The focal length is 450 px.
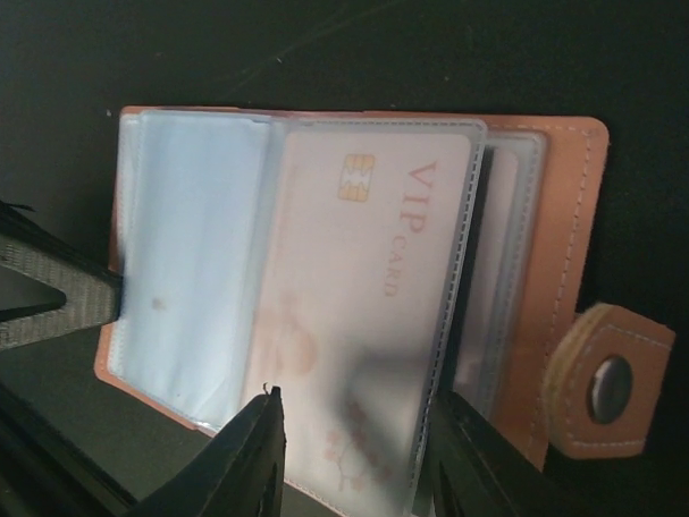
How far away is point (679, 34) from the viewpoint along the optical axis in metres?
0.089

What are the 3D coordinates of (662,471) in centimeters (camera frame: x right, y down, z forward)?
(6.2, 4.2, 8.6)

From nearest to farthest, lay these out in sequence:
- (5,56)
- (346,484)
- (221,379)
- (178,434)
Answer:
(346,484)
(221,379)
(178,434)
(5,56)

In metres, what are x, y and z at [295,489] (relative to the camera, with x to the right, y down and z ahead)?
(-0.014, 0.067, 0.128)

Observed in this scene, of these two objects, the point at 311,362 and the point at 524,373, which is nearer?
the point at 524,373

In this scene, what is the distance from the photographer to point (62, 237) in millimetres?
196

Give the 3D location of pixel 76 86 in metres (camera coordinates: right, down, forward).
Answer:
(-0.120, -0.077, 0.197)

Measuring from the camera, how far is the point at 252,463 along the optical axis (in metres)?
0.069

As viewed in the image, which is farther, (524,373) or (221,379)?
(221,379)

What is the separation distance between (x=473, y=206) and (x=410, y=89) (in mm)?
39

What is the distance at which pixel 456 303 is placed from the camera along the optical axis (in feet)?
0.326

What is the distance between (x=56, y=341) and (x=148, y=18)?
0.142 metres

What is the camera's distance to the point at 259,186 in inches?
5.07

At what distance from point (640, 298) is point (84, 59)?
0.226m

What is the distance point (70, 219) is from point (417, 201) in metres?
0.164

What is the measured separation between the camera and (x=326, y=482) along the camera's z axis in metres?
0.111

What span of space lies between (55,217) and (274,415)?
0.171 meters

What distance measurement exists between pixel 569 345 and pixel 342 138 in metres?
0.080

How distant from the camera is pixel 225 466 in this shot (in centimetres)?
6.2

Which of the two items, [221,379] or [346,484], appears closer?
[346,484]

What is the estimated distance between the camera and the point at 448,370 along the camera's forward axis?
9.9 centimetres

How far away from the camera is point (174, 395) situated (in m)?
0.143

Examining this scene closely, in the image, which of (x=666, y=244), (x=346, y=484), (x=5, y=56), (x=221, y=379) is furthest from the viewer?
(x=5, y=56)
